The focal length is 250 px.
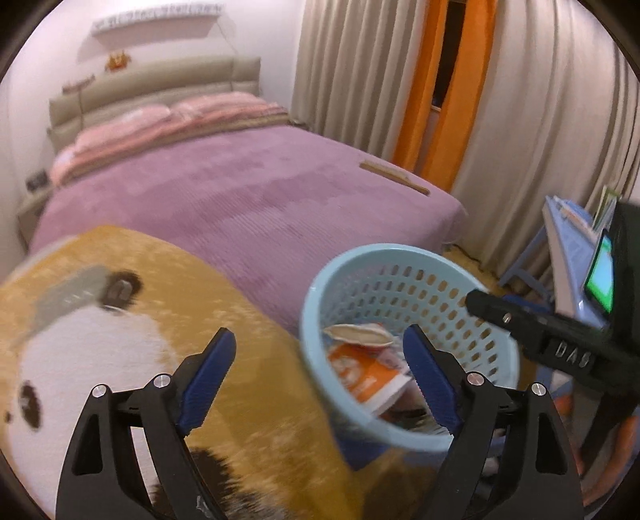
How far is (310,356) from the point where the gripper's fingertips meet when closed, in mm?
73

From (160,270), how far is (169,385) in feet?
0.568

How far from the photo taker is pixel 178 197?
66.6 cm

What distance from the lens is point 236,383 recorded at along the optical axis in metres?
0.146

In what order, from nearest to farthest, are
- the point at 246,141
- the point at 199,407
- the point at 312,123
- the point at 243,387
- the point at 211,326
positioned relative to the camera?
the point at 199,407 → the point at 243,387 → the point at 211,326 → the point at 246,141 → the point at 312,123

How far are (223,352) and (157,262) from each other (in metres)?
0.166

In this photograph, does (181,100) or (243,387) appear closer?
(243,387)

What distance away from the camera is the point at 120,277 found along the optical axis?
0.605 ft

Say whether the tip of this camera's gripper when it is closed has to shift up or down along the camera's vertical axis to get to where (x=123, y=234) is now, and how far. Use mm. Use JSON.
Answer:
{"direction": "up", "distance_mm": 72}

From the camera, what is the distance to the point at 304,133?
1433 mm

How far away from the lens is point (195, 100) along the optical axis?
121.3 centimetres

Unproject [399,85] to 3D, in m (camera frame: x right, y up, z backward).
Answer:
(0.559, 1.283, -1.349)

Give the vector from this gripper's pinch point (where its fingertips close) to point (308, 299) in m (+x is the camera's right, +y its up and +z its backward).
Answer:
(-0.011, 0.002, -0.105)

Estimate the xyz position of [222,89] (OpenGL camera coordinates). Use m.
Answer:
(-0.826, 1.476, -1.558)

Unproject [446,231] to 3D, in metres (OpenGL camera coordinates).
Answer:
(0.567, 0.152, -1.002)

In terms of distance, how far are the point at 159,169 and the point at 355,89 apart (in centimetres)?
158.3

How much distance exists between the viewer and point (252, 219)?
614mm

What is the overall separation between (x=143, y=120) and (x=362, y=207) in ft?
4.426

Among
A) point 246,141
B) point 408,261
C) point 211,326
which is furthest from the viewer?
point 246,141

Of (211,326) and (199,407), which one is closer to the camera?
(199,407)

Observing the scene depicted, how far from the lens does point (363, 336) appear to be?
0.297 m

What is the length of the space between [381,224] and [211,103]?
1390 millimetres

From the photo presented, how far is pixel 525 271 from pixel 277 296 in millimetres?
1652

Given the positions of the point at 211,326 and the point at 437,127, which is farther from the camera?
the point at 437,127

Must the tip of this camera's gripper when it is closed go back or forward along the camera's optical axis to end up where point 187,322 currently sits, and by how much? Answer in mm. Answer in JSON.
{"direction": "forward", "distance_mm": 39}

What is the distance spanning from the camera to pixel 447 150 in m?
1.358

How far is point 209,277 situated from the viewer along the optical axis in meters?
0.206
